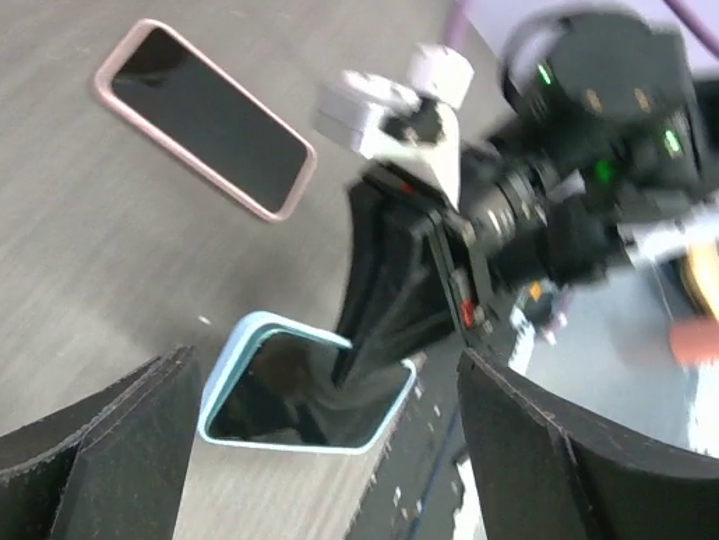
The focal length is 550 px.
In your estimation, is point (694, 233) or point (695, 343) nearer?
point (694, 233)

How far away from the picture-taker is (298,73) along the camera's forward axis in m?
0.497

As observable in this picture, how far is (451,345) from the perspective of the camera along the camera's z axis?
1.777 feet

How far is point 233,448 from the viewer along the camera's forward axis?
1.249 ft

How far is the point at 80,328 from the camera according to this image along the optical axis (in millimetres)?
337

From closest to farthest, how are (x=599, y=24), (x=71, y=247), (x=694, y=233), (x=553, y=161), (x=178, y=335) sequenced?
(x=599, y=24) → (x=553, y=161) → (x=71, y=247) → (x=178, y=335) → (x=694, y=233)

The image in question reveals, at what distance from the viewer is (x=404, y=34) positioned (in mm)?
606

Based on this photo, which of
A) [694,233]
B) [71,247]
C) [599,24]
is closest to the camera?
[599,24]

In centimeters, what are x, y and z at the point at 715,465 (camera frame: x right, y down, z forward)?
(4.5, 2.5, 6.9)

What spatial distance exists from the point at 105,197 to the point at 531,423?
1.138ft

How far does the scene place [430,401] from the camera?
0.508m

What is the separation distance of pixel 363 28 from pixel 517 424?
1.781 ft

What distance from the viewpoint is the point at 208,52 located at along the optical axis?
0.443 metres

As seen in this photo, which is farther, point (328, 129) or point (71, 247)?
point (71, 247)

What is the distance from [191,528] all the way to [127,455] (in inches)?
11.86

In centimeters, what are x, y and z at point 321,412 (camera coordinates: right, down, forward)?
(-2.3, 8.8, 33.5)

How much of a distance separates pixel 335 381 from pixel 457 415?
234mm

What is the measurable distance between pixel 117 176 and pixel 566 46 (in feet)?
0.949

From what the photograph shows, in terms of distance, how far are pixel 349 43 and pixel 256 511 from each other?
43.4cm

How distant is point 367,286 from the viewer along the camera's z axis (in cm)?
31.5

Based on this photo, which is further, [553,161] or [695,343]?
[695,343]

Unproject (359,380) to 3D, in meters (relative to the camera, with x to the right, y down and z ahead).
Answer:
(0.000, 0.069, 0.340)

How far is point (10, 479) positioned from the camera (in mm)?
59
